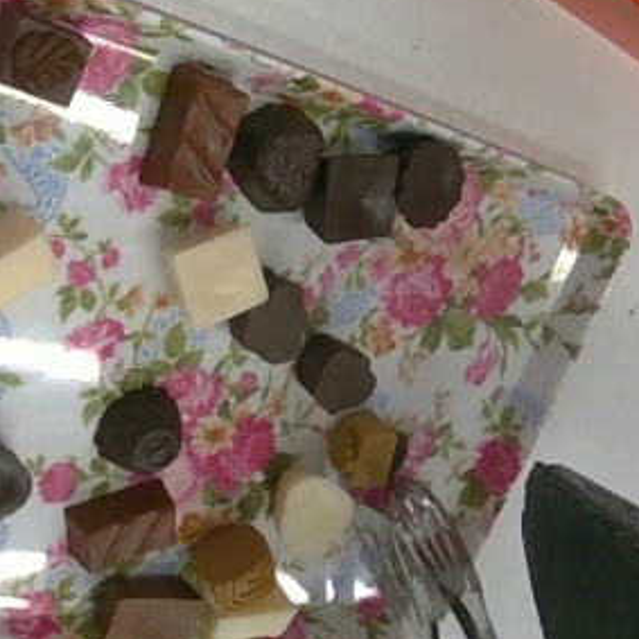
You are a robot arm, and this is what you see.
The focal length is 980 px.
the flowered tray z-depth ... 14.9 inches.
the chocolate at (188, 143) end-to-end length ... 1.3 inches.
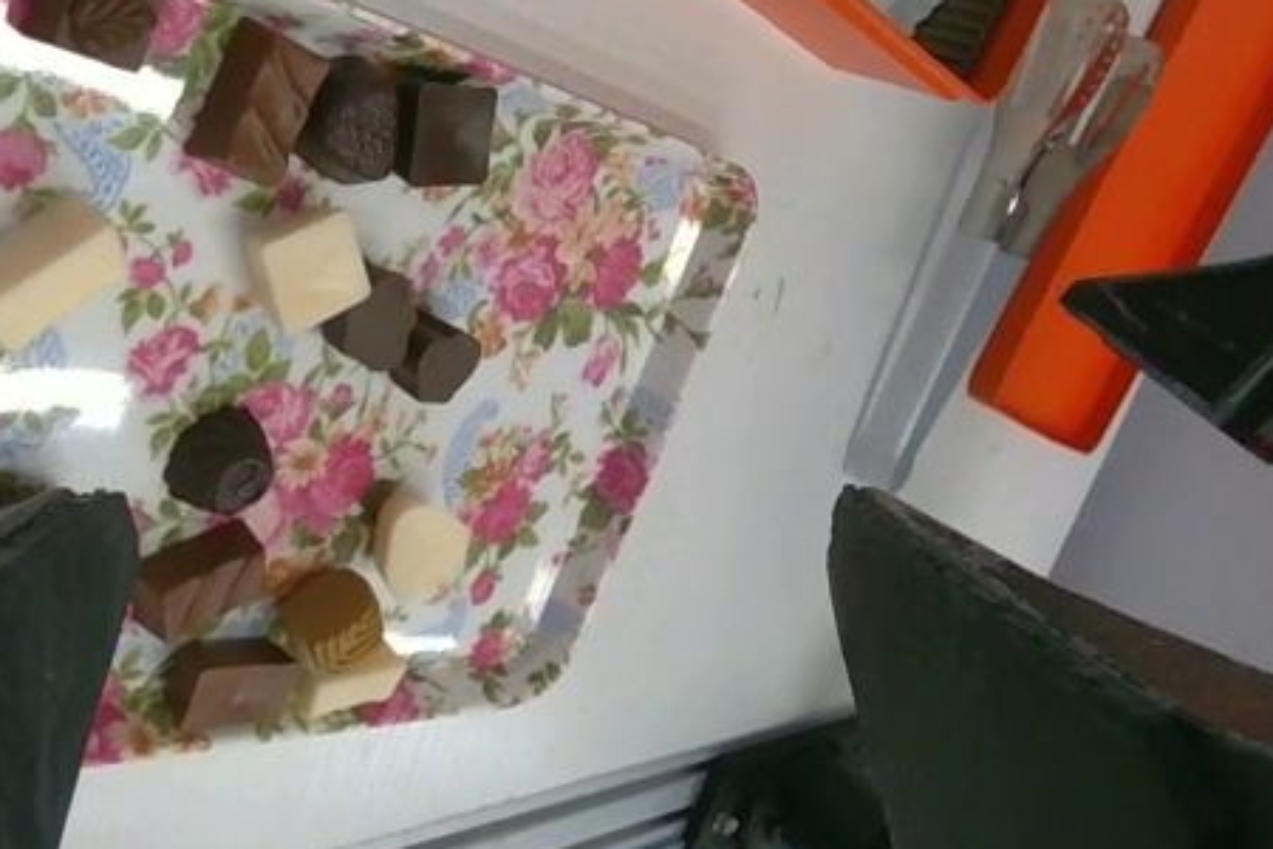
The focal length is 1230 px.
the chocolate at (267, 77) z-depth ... 11.2 inches.
